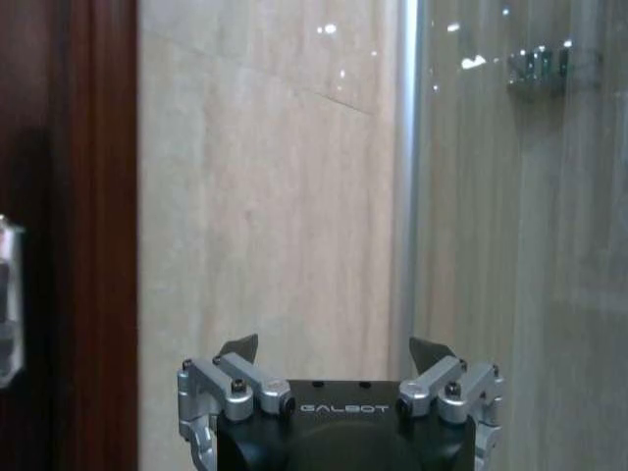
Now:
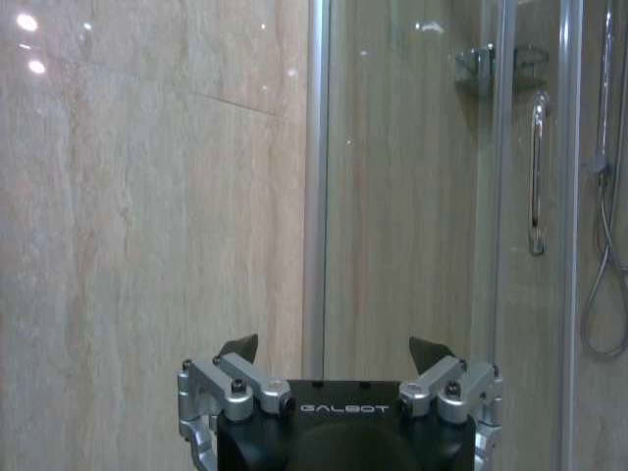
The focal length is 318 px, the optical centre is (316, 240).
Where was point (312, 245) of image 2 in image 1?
[403, 249]
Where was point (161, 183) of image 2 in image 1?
[279, 184]
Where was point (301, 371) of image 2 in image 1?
[389, 377]
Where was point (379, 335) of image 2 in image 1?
[489, 341]
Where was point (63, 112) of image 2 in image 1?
[200, 108]
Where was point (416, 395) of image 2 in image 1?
on the gripper
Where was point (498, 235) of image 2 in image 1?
out of view
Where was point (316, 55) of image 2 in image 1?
[407, 54]
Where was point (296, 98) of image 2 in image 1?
[388, 98]
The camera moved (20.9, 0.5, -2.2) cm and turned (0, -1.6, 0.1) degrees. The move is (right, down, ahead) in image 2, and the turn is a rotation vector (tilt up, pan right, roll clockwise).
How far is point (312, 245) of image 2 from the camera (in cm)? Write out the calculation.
Same point in image 1: (403, 249)
Lens distortion: small
Corrected for the turn = (403, 249) rotated by (0, 1.6, -0.1) degrees = (413, 249)
Disparity in x = 413 - 312 = 101 px
Pixels from centre = 413 - 316 = 97 px
Depth = (focal length * move right - pixels from centre * move ahead) / disparity = (318 * 20.9 - 97 * (-2.2)) / 101 = (6646.2 - (-213.4)) / 101 = 6859.6 / 101 = 67.9 cm
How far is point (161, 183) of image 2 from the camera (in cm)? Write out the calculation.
Same point in image 1: (279, 184)
Lens distortion: small, but non-square pixels can throw off triangulation
Depth by eye ≈ 51.5 cm
